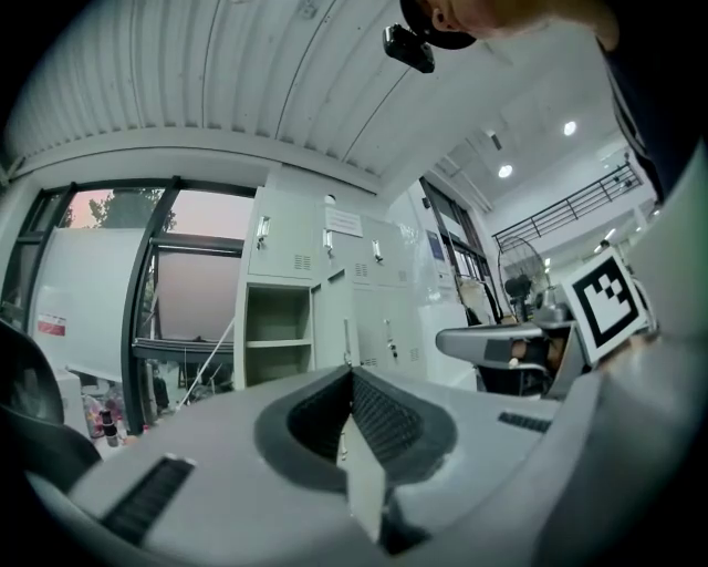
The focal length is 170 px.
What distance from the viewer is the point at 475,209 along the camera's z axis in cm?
491.6

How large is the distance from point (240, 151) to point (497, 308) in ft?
12.453

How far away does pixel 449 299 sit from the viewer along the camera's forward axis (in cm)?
200.3

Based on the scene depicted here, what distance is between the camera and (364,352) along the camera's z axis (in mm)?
691

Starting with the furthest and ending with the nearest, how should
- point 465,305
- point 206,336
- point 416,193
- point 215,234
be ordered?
point 416,193 > point 465,305 > point 215,234 > point 206,336

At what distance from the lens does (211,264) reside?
111.1 cm

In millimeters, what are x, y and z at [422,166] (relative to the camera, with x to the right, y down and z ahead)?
(701, -1191, 1422)

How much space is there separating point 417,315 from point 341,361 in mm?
638

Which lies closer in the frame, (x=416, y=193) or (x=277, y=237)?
(x=277, y=237)

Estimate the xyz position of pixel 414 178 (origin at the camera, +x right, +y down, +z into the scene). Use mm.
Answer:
(667, -1144, 1583)

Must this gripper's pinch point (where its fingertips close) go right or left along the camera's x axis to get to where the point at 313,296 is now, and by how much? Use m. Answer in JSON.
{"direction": "left", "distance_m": 0.165}

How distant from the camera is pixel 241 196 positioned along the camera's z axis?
1.390m

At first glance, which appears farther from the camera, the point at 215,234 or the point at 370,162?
the point at 370,162

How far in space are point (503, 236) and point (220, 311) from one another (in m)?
7.582

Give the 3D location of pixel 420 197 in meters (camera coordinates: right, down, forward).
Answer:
(1.143, -1.451, 2.514)

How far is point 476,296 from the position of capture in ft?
7.108

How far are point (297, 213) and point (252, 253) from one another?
289 mm

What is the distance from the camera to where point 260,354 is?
0.811m

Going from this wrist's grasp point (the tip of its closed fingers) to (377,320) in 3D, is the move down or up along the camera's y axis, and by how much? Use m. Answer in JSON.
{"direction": "down", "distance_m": 0.121}

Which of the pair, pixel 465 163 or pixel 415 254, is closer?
pixel 415 254

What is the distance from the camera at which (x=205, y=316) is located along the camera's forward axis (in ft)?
3.382

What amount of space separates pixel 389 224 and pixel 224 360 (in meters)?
1.477

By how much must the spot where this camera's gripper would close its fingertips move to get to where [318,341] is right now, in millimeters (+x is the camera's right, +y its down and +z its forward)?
(-139, 164, 490)

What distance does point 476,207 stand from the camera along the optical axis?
5.018 metres

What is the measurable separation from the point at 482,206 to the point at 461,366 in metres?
6.930

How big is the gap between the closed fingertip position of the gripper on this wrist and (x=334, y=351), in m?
0.404

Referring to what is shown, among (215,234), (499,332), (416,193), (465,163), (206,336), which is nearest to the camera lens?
(499,332)
